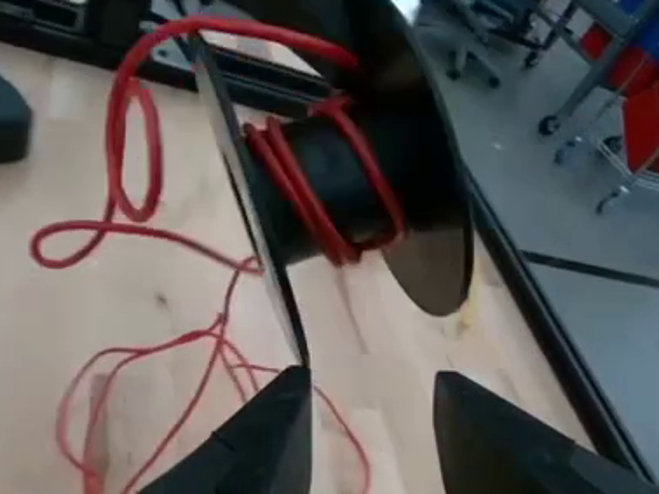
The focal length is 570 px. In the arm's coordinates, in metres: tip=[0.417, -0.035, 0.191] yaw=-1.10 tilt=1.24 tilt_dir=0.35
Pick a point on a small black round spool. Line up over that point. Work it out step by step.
Small black round spool: at (396, 109)
Where the gripper would land: (377, 391)
Offset right in the picture: about -0.015 m (measured parallel to the ground, though from here the point appears right of the landing spot)
Offset up in the picture: about 0.022 m
Picture right, in the arm's axes = (cos(yaw), sin(yaw)) = (cos(-1.10), sin(-1.10)) = (0.454, -0.891)
Picture up, in the arm's axes = (-sin(yaw), cos(yaw)) = (0.891, 0.454)
Move = offset right * picture right + offset up * picture up = -0.015 * (0.454, -0.891) + 0.022 * (0.891, 0.454) = (0.013, 0.023) m
New position = tip + move = (0.417, -0.035) + (0.013, 0.023) = (0.430, -0.012) m
Distance to move = sqrt(0.013^2 + 0.023^2) = 0.026 m
Lined up already (within 0.02 m)? 0.026 >= 0.02, so no
